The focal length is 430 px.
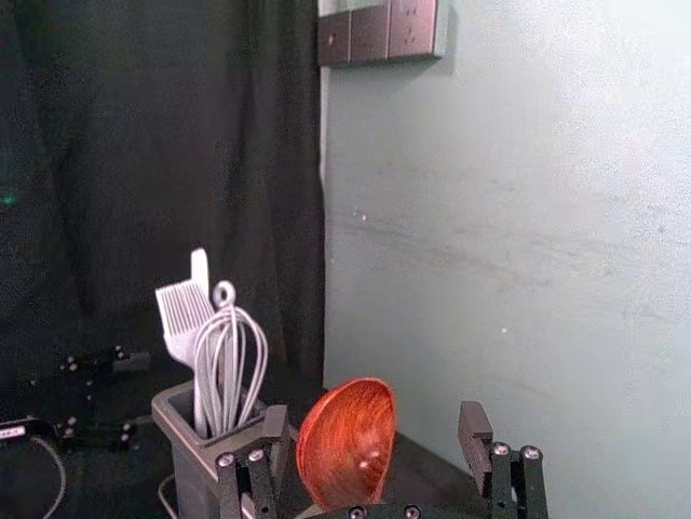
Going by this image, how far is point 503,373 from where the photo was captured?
742 millimetres

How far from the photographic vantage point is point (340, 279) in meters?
0.973

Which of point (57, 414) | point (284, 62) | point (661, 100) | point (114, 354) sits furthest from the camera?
point (284, 62)

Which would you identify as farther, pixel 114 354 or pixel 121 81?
pixel 121 81

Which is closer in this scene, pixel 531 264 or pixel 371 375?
pixel 531 264

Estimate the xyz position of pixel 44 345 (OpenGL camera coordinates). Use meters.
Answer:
(-0.491, -0.139, -0.689)

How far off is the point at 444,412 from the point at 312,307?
36.3 centimetres

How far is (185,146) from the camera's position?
2.592 ft

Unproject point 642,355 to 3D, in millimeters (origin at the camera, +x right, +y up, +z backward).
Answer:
(419, -133, -591)

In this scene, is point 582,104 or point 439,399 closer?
point 582,104

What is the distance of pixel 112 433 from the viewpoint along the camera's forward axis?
1.180 feet

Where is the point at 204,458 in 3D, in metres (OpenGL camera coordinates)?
(-0.083, -0.117, -0.249)

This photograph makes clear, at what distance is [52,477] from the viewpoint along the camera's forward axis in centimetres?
42.7

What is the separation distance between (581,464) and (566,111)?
551mm

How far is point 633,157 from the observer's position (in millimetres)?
553

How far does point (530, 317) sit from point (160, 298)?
0.596 m

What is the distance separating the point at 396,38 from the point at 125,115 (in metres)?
0.475

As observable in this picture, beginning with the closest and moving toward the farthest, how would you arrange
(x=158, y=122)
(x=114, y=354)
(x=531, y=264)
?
(x=114, y=354) < (x=531, y=264) < (x=158, y=122)

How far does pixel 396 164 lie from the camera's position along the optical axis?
2.647ft

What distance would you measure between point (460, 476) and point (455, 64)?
60.2 centimetres

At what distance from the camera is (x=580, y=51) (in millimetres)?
568

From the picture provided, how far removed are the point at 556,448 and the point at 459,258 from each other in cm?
35.4

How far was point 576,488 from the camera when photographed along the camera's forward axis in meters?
0.695
